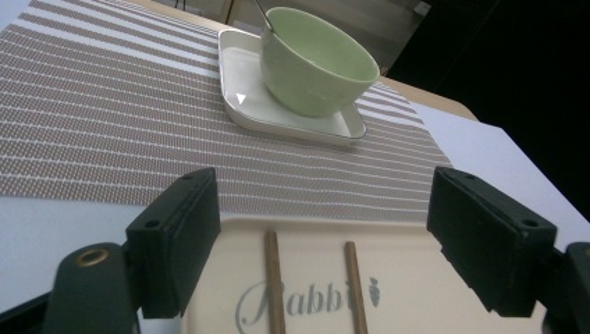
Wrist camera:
**Question:** I need the width of the green bowl. [mm] Format: JSON
**Answer:** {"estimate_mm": 100}

**Question:** Estimate the true distance between the brown chopstick seen at x=359, y=319 and the tray seen at x=419, y=298. [mm] Format: JSON
**Answer:** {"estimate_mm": 59}

**Question:** whats closer to the camera the white plate seen at x=255, y=109 or the brown chopstick seen at x=359, y=319
Format: JSON
**Answer:** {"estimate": "brown chopstick"}

**Question:** Which one is more in the foreground, the tray seen at x=419, y=298 or the green bowl? Format: JSON
**Answer:** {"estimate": "tray"}

